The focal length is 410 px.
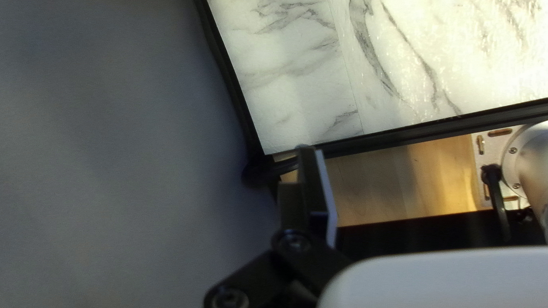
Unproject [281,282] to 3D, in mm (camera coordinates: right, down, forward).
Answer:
(2, 31, 97)

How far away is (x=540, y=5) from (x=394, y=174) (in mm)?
275

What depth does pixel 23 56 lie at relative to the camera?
32.3 cm

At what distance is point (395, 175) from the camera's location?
2.038 feet

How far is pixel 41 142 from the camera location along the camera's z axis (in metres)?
0.323

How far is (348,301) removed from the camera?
0.230 feet

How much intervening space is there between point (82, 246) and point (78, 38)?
0.191 metres

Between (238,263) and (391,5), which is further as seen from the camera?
(238,263)

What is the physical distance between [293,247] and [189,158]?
42.4 cm

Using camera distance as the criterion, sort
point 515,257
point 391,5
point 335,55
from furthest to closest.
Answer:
point 335,55 > point 391,5 > point 515,257

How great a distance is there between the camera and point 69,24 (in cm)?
37.2

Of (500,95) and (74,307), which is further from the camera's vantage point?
(500,95)

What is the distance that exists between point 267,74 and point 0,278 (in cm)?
41.1

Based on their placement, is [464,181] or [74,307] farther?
[464,181]

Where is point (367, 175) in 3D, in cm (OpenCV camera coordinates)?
(14.4, 3.4, 63.4)

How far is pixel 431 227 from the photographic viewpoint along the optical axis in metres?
0.636

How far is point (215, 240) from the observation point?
530 millimetres

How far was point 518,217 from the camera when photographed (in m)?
0.575

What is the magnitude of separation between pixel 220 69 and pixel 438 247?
1.366 ft

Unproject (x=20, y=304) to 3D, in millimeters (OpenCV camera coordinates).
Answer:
(-180, 107, 284)

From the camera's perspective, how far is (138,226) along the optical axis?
1.333ft

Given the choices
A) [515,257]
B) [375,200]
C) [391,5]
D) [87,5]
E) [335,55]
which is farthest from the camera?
[375,200]

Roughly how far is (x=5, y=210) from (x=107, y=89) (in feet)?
0.515
